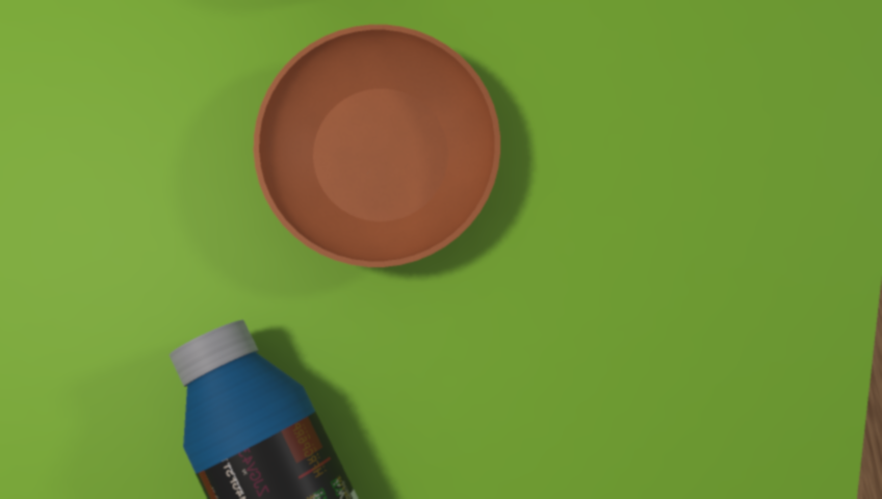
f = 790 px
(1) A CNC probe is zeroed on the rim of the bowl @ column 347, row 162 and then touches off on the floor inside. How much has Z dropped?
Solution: 19 millimeters
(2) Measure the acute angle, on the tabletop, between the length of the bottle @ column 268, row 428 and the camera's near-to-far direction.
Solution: 27 deg
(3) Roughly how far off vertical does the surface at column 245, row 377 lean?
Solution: 46 deg
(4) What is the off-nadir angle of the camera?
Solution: 5 deg
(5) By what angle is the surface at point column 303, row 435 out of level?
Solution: 55 deg
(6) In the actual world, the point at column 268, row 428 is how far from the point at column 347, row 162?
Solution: 112 millimeters
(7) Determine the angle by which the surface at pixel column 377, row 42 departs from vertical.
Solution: 34 deg
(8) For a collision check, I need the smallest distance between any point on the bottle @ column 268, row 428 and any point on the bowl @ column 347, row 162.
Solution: 37 millimeters
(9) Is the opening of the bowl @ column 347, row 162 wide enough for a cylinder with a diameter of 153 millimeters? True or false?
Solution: false
